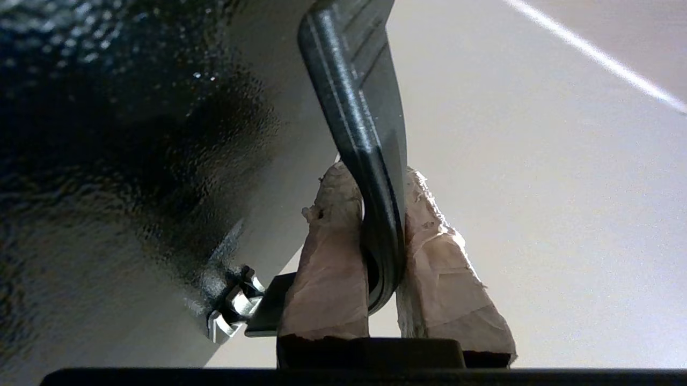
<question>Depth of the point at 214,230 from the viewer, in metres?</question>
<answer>The depth is 0.109 m.</answer>
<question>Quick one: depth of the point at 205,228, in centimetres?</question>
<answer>Roughly 10.4 cm from the viewpoint.</answer>
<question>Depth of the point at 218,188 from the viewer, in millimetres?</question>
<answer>The camera is 101 mm from the point at 218,188.</answer>
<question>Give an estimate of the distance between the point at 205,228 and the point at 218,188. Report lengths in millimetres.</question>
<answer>Close to 13 mm.</answer>
